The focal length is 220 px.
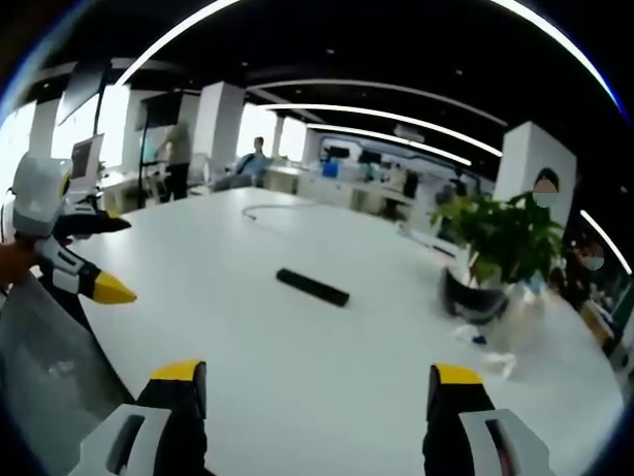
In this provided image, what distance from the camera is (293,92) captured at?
4.318 m

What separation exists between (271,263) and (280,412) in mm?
337

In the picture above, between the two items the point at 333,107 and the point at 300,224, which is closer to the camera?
the point at 300,224

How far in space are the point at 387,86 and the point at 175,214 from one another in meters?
3.862

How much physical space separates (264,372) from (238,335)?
7.3 centimetres

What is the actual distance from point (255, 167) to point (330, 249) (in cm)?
275.6

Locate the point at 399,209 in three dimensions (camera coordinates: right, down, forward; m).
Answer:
(1.912, -0.703, 4.840)

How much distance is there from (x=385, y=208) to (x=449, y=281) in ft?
15.380

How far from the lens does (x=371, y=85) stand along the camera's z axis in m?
3.100

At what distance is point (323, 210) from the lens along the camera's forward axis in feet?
3.546

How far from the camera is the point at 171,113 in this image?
141.6cm

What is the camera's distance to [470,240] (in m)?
0.420

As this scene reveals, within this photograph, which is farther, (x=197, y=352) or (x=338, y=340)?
(x=338, y=340)

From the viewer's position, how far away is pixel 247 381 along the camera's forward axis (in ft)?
0.662

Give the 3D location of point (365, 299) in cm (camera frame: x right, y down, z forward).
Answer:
(9.4, 12.0, 40.7)

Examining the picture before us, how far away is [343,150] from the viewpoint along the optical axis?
212.48 inches

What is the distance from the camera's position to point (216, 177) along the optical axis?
334.5 centimetres

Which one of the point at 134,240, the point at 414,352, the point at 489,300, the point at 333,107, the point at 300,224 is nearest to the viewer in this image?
the point at 414,352

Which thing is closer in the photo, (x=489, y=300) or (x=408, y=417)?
(x=408, y=417)

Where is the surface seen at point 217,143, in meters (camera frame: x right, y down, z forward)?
(-2.010, -1.990, 3.843)

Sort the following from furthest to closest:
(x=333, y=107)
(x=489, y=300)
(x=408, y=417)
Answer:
(x=333, y=107) → (x=489, y=300) → (x=408, y=417)

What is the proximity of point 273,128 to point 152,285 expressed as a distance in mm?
6111

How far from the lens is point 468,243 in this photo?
1.397 feet
